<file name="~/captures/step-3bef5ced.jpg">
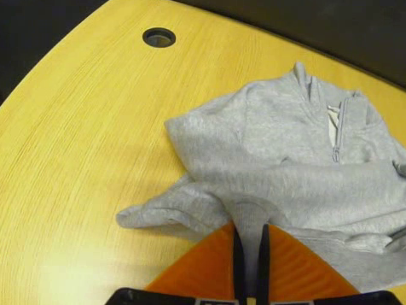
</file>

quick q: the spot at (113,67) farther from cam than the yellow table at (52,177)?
yes
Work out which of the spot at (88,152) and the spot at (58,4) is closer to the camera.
spot at (88,152)
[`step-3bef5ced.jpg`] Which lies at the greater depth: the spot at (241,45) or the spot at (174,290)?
spot at (241,45)
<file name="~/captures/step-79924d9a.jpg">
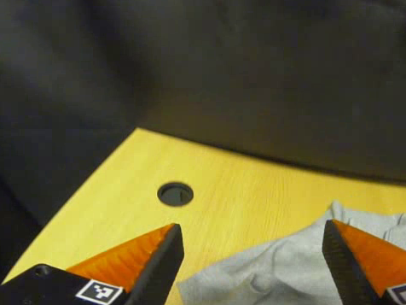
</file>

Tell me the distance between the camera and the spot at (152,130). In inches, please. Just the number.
18.5
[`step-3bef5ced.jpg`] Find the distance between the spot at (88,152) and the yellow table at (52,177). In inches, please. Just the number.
2.1
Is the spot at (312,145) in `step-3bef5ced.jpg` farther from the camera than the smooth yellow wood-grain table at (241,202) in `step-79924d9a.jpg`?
no
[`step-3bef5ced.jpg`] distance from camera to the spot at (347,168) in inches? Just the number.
12.0
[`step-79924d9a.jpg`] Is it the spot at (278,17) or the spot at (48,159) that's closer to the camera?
spot at (278,17)
